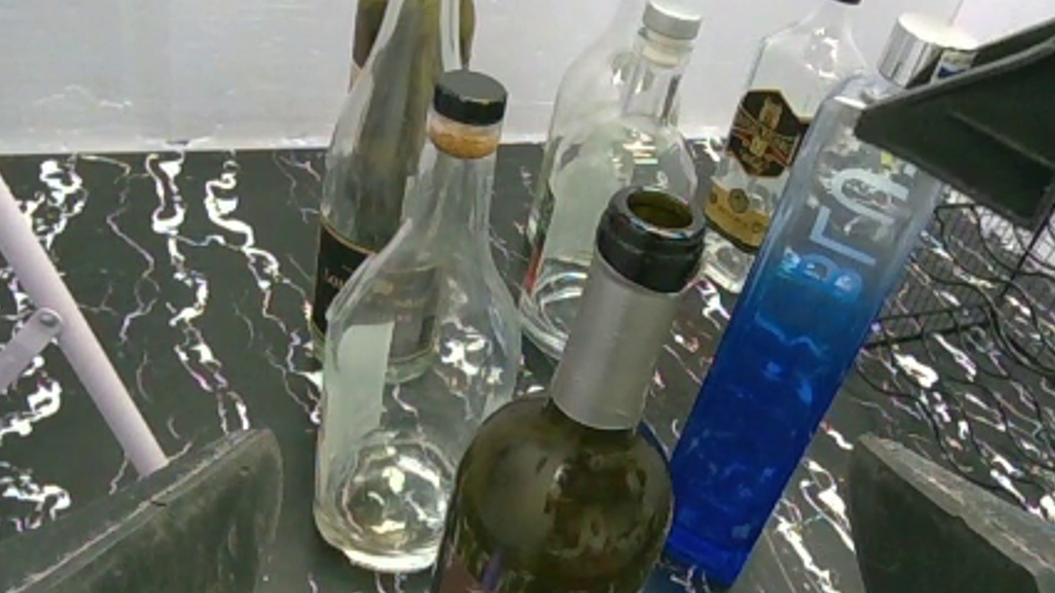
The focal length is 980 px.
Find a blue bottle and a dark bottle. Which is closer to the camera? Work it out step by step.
Blue bottle: pixel (855, 207), depth: about 40.3 cm
Dark bottle: pixel (557, 519), depth: about 30.1 cm
Comparison: 30.1 < 40.3
Answer: dark bottle
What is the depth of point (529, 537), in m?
0.302
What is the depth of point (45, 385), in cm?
54.2
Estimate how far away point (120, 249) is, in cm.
64.7
